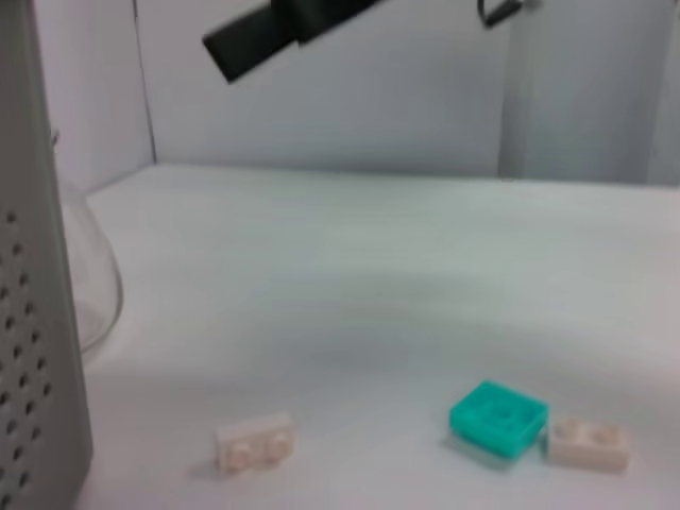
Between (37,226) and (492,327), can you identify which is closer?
(37,226)

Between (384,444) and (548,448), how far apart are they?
0.222ft

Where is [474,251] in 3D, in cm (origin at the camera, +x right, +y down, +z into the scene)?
(10.6, -0.6, 48.6)

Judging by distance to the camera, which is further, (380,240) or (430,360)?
(380,240)

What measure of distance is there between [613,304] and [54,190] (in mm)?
326

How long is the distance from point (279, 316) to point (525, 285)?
164 mm

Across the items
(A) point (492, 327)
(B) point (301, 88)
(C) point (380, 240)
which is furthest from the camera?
(B) point (301, 88)

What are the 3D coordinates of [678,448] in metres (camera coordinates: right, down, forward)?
(0.145, 0.080, 0.274)

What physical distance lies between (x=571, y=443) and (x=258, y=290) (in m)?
0.23

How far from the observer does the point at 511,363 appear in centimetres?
33.9

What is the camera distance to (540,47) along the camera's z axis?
2.162 ft

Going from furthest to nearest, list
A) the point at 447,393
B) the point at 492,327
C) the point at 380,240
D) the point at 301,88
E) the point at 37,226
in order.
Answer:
the point at 301,88
the point at 380,240
the point at 492,327
the point at 447,393
the point at 37,226

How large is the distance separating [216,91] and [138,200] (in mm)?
173

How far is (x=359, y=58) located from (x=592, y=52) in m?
0.23

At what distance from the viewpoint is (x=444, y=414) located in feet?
0.98

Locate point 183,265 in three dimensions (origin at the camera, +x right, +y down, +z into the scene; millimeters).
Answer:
(-109, 4, 471)

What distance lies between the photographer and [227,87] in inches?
28.16

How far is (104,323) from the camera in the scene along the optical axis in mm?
369

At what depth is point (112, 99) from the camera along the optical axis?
667mm

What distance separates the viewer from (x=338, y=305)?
40.4cm

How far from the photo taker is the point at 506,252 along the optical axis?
0.48 meters

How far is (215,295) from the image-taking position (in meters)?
0.42

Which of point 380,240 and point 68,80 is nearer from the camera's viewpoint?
point 380,240
